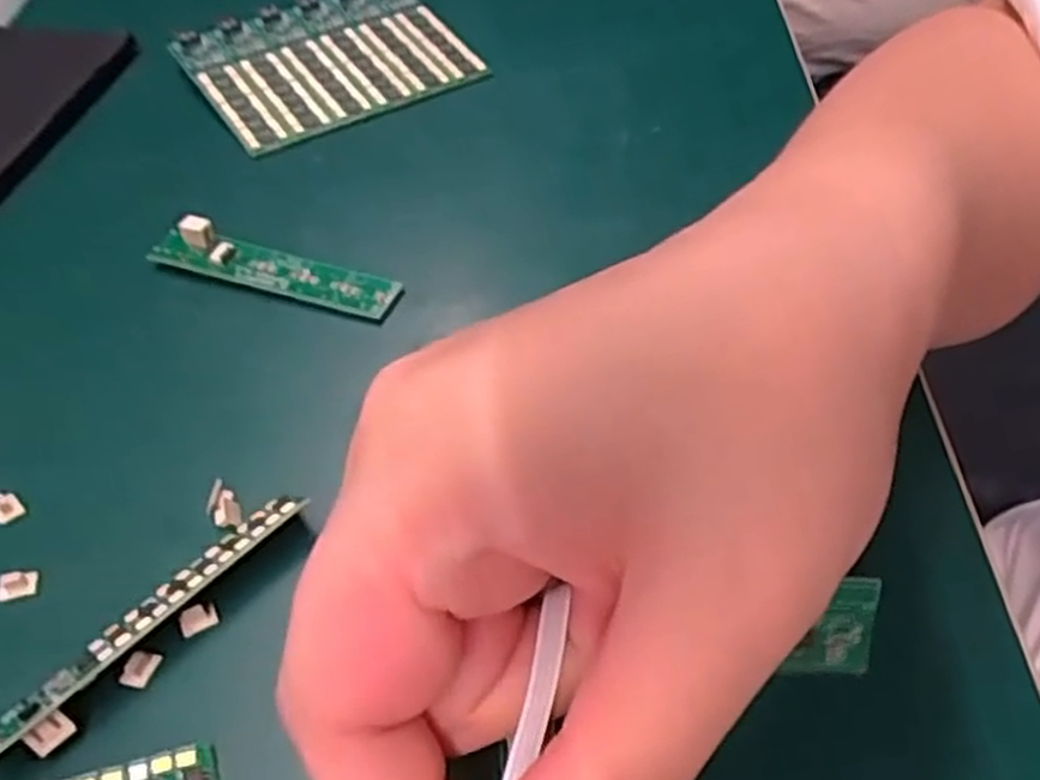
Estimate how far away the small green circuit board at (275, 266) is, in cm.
28.8
